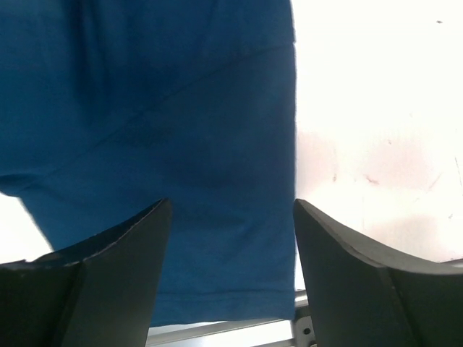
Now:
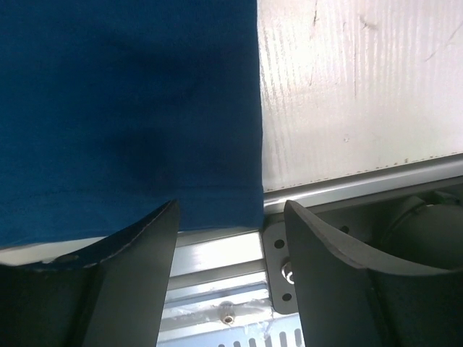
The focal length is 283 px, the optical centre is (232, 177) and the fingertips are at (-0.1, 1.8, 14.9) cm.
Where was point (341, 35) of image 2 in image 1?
[353, 187]
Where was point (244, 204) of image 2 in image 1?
[279, 302]
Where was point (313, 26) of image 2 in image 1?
[333, 183]
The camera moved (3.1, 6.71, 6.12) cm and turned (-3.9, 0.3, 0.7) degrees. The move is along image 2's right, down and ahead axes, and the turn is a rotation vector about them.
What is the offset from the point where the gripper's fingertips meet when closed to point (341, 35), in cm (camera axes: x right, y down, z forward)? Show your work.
In image 1: (353, 187)
Lens distortion: small
Corrected for the turn = (353, 187) rotated by (3.9, -0.3, -0.7) degrees = (351, 166)
Parallax in y = 166 - 35 = 131 px
Pixels from centre = 166 - 177 = -11 px
Depth = (focal length * move down - pixels from centre * move ahead) / parallax = (283 * 6.71 - (-11) * 6.12) / 131 = (1898.93 - (-67.32)) / 131 = 1966.25 / 131 = 15.0 cm
Right of the camera = (x - centre x) * depth / focal length = (341 - 232) * 15.0 / 283 = 5.8 cm
Down from the camera = (y - centre y) * depth / focal length = (35 - 177) * 15.0 / 283 = -7.5 cm
Offset = (right, down, depth) - fingertips = (5.8, -7.5, 15.0) - (-0.1, 1.8, 14.9) = (5.9, -9.3, 0.1) cm
If I closed now, would that point be between the fingertips? no
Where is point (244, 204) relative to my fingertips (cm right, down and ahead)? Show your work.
In image 1: (279, 302)
Lens distortion: small
Corrected for the turn = (279, 302) rotated by (3.9, -0.3, -0.7) degrees = (278, 279)
Parallax in y = 279 - 204 = 75 px
Pixels from centre = 279 - 177 = 102 px
Depth = (focal length * move down - pixels from centre * move ahead) / parallax = (283 * 6.71 - 102 * 6.12) / 75 = (1898.93 - 624.24) / 75 = 1274.69 / 75 = 17.0 cm
Right of the camera = (x - centre x) * depth / focal length = (244 - 232) * 17.0 / 283 = 0.7 cm
Down from the camera = (y - centre y) * depth / focal length = (204 - 177) * 17.0 / 283 = 1.6 cm
Offset = (right, down, depth) - fingertips = (0.7, 1.6, 17.0) - (-0.1, 1.8, 14.9) = (0.8, -0.2, 2.1) cm
If I closed now, would that point be between the fingertips? maybe
